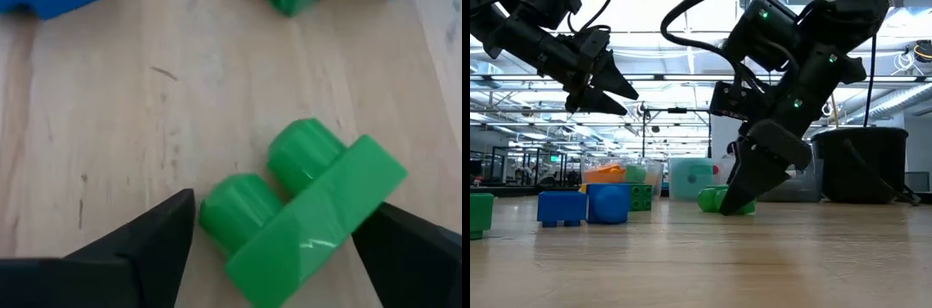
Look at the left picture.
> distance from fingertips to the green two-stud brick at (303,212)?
About 1.1 inches
